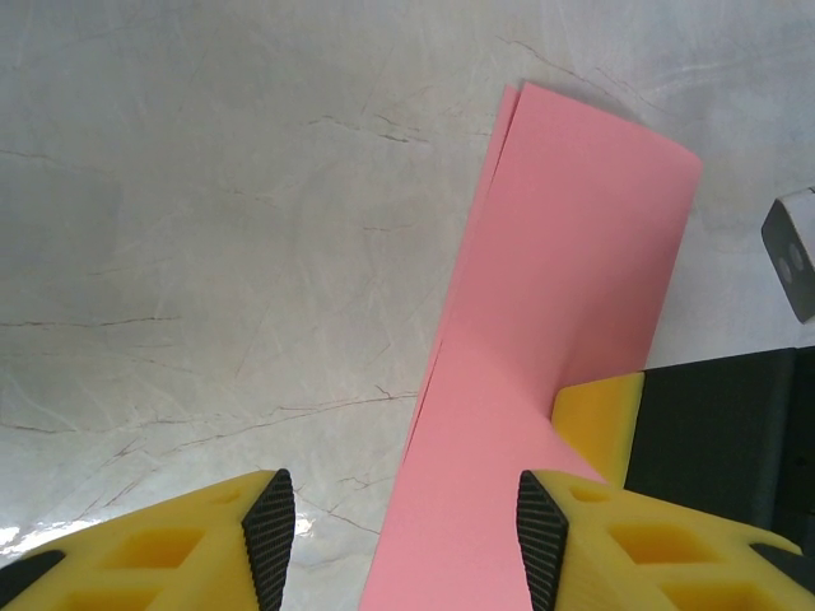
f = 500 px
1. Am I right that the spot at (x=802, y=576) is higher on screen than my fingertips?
no
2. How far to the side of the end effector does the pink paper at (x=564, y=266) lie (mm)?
66 right
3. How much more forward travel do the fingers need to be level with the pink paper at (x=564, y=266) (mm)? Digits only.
120
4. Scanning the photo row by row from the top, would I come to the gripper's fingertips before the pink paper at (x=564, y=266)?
no
